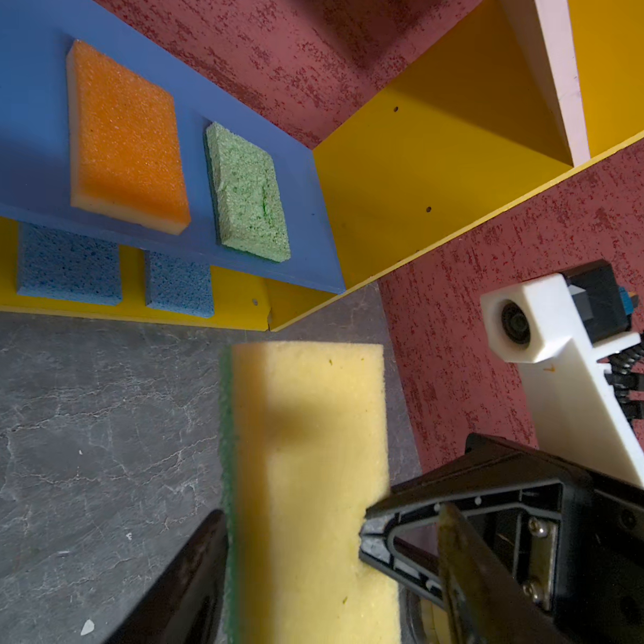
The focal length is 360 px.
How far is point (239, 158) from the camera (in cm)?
34.2
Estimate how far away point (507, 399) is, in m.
0.721
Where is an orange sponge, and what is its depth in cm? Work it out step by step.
Location: (124, 141)
Edges: (70, 139), (177, 136)
Size in the image = √((177 − 70)² + (139 − 136)²) = 107 px
Physical size ≈ 7.4 cm
Depth = focal length × physical size / size in the image = 360 × 7.4 / 107 = 24.9 cm
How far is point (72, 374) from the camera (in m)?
0.323
